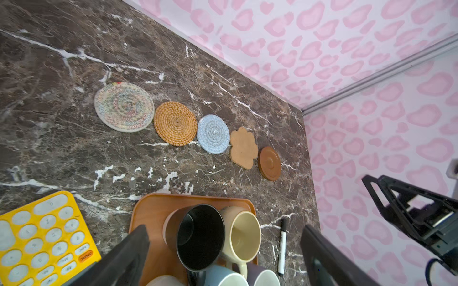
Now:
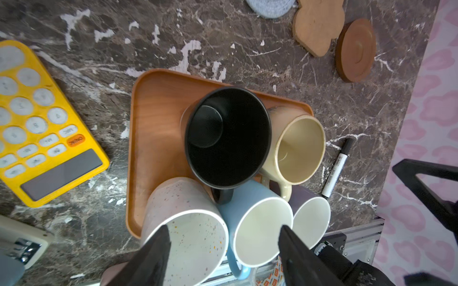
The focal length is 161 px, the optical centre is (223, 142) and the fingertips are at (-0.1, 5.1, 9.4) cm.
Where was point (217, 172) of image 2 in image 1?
[194, 260]
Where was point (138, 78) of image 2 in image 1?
[138, 201]
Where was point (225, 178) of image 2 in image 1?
[199, 263]
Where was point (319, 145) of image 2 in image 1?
[256, 229]
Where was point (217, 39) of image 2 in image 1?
[187, 169]
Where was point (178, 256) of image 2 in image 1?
out of view
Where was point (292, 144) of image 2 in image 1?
[243, 231]
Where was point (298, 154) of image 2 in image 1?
[246, 238]
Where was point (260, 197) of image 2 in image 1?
[223, 276]
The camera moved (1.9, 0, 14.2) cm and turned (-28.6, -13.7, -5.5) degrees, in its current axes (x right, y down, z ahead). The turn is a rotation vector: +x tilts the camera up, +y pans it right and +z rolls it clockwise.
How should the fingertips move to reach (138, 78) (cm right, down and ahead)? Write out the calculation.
In image 1: (138, 201)
Lens distortion: small
Without the rotation = (138, 201) rotated by (28.6, 13.7, 5.5) degrees = (184, 111)
Parallax in x = 184 - 138 = 46 px
Pixels from centre = 184 - 223 = -39 px
Depth = (focal length × move right - pixels from centre × move ahead) / parallax = (161 × 1.9 - (-39) × 14.2) / 46 = (305.9 - (-553.8)) / 46 = 859.7 / 46 = 18.7 cm
Right of the camera ≈ -9.8 cm
Down from the camera ≈ -7.1 cm
From the fingertips = (right, down, depth) - fingertips = (-9.8, -7.1, 18.7) - (-0.1, 5.1, 9.4) = (-9.7, -12.2, 9.3) cm
Between the fingers? no
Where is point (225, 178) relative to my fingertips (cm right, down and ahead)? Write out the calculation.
In image 1: (199, 263)
Lens distortion: small, but non-square pixels can throw off triangulation
Depth by eye ≈ 16.5 cm
Right of the camera ≈ 0.3 cm
Down from the camera ≈ 3.4 cm
From the fingertips = (right, down, depth) - fingertips = (0.3, 3.4, 16.5) - (-0.1, 5.1, 9.4) = (0.4, -1.7, 7.1) cm
Between the fingers? no
